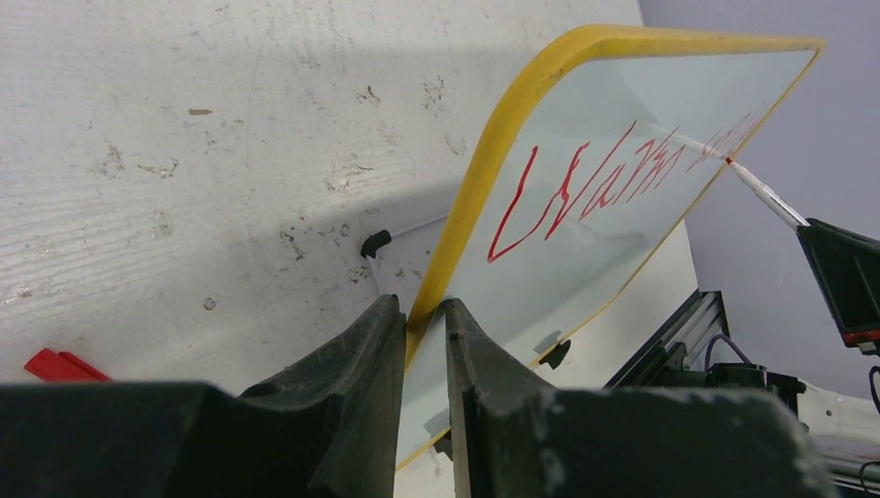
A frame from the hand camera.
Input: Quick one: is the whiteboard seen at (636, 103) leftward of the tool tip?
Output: No
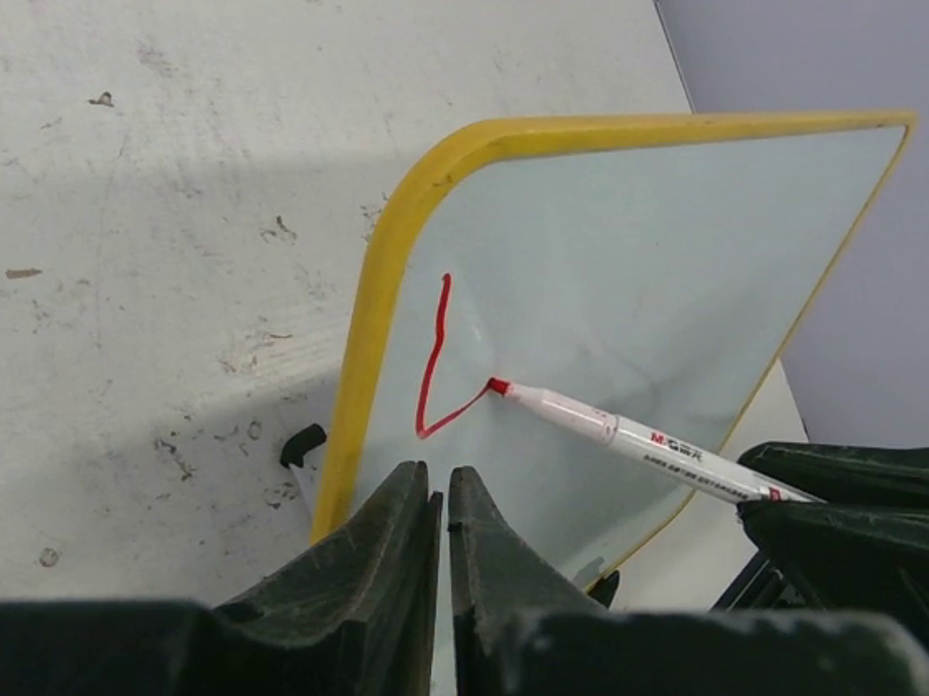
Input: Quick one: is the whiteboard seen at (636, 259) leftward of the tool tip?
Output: No
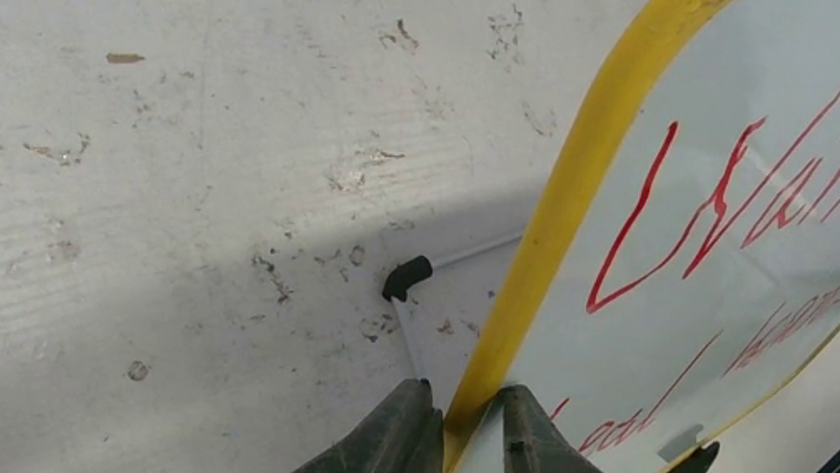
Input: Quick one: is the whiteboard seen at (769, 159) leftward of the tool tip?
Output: No
